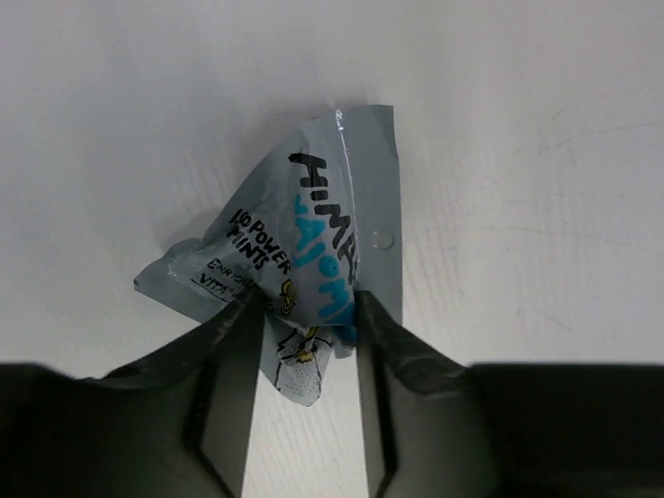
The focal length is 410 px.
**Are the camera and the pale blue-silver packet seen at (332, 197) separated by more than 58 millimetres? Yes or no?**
yes

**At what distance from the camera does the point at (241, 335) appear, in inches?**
Around 4.1 inches.

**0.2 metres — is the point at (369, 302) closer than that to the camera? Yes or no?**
yes

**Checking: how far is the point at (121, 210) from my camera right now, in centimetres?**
Close to 13.9 centimetres.

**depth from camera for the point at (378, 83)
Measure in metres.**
I'd estimate 0.126 metres.

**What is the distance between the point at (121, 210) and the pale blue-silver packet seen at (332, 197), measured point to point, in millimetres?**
Around 74 millimetres, point to point.

